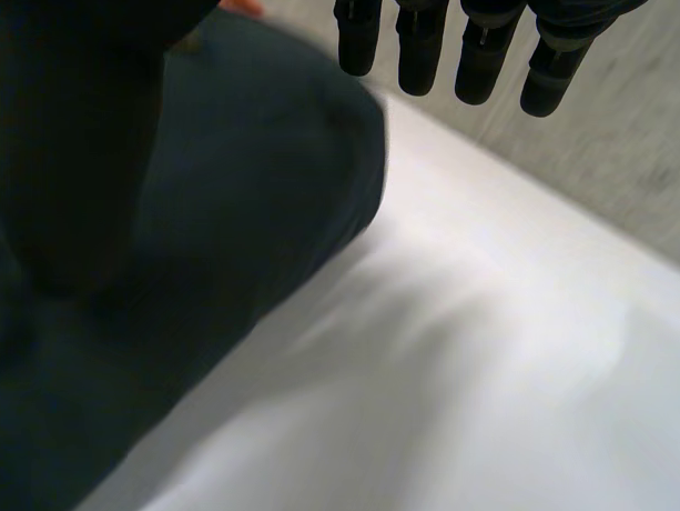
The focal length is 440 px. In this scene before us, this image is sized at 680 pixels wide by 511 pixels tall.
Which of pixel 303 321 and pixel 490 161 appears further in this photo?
pixel 490 161

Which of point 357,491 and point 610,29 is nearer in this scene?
point 357,491

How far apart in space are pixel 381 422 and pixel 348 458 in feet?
0.076

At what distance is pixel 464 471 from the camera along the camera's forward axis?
6.99 inches

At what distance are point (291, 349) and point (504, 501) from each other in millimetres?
106

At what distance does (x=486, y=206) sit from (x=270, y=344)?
0.298 metres

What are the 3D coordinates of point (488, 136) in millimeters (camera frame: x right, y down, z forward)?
(204, -163, 596)

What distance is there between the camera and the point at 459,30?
588mm

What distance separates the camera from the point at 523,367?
0.243 m

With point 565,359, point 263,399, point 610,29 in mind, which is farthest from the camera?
point 610,29

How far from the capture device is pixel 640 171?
19.30 inches

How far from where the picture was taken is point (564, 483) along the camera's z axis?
0.621ft

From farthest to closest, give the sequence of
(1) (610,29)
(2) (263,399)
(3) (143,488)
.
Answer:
(1) (610,29)
(2) (263,399)
(3) (143,488)

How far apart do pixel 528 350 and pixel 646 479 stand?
0.078 meters

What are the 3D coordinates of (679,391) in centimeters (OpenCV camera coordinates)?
(21.6, 8.7, 27.8)

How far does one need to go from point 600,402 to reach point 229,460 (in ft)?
0.670

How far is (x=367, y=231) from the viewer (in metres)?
0.301

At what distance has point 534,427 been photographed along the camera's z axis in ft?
0.687

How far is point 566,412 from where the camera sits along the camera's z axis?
0.742 feet

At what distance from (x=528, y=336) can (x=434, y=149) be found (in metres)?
0.304

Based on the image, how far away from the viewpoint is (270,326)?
20.4 cm

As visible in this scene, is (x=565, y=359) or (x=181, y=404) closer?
(x=181, y=404)

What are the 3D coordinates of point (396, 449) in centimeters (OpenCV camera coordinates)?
(2.3, 7.7, 17.5)
